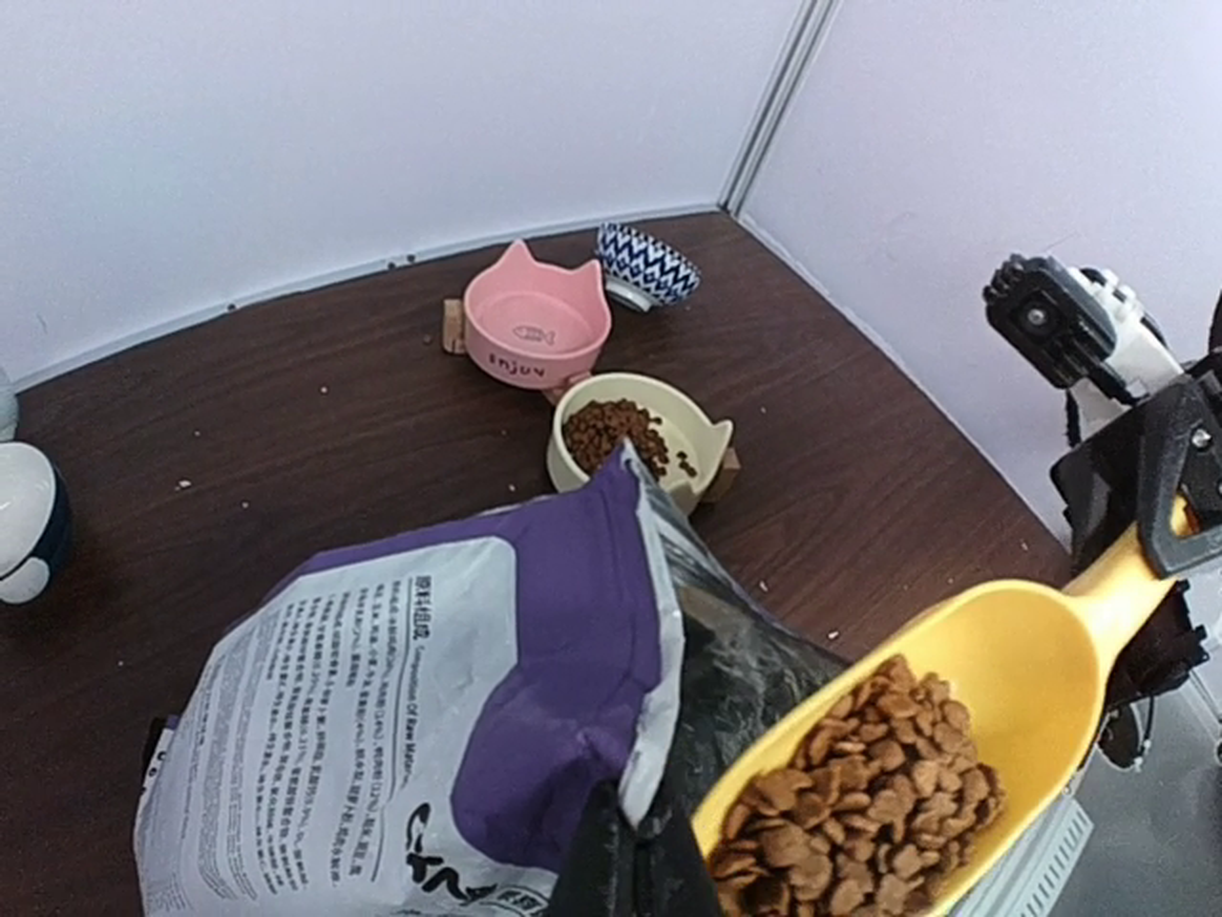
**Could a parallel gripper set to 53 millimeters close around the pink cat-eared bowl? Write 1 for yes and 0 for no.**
0

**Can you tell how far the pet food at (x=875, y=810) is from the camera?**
about 110 millimeters

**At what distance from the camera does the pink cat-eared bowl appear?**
about 562 millimeters

